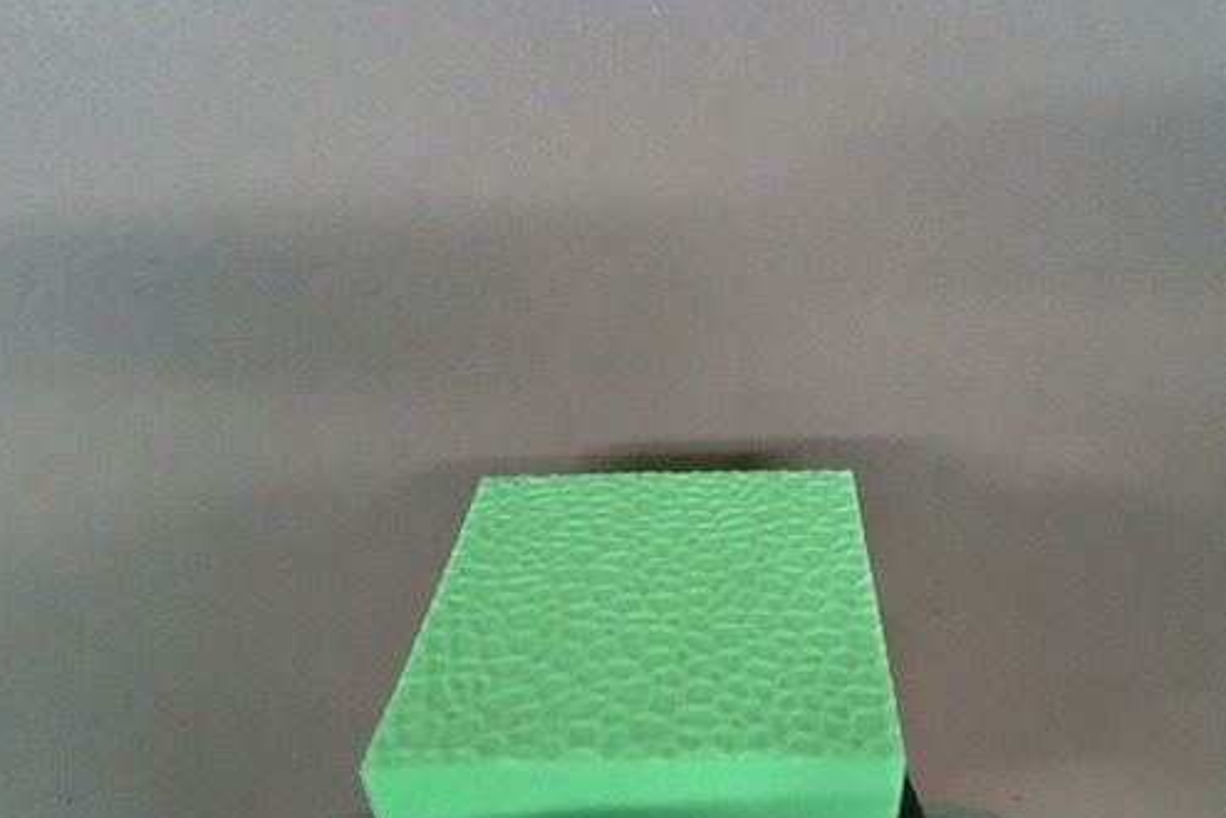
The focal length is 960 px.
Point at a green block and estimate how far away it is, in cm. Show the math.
Position in the image: (637, 754)
Endpoints: (380, 730), (897, 730)
Span in the image = 897 - 380 = 517 px
Actual span ~ 5.8 cm
Depth = focal length * actual span / span in the image = 960 * 5.8 / 517 = 10.8 cm
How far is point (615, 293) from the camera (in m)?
0.172
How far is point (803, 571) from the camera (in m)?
0.131
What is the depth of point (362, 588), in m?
0.195
